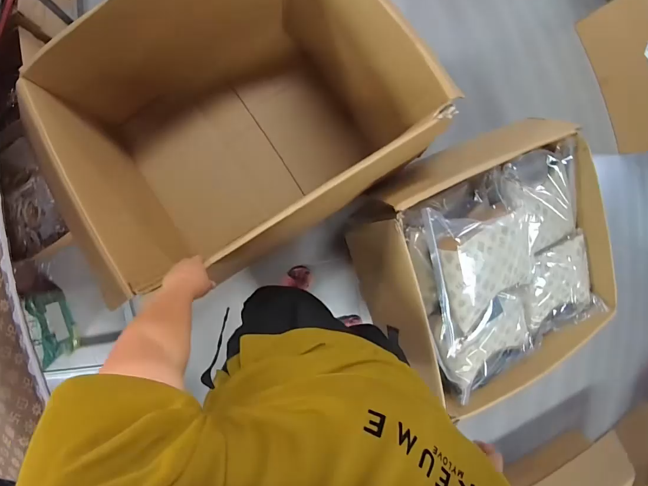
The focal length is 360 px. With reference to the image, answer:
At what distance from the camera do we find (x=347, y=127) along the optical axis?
4.053ft

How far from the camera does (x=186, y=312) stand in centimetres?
43.5

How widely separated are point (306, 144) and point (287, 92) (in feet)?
0.675

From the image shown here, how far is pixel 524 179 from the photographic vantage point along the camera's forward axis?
922 mm

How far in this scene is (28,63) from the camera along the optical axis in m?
0.542

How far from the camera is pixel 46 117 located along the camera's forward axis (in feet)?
2.247

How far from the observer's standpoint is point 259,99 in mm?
1219

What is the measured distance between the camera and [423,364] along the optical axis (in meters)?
0.802

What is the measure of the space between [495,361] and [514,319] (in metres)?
0.122

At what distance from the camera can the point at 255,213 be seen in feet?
4.009

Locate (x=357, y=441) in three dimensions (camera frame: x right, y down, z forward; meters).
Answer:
(0.025, 0.114, 0.191)

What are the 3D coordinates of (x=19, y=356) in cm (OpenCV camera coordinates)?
(-49.3, 18.8, 42.1)

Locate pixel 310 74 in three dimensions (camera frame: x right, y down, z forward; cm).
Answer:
(-2.0, -58.4, 117.2)

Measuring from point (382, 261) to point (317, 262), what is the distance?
44.9 centimetres

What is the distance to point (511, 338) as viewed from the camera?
89.2cm
